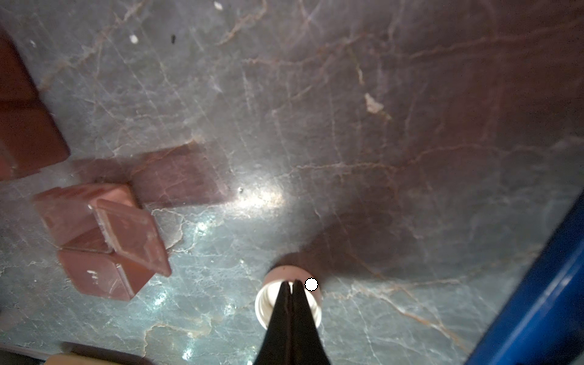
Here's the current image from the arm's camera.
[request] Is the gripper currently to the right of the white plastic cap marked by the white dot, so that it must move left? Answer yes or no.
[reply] no
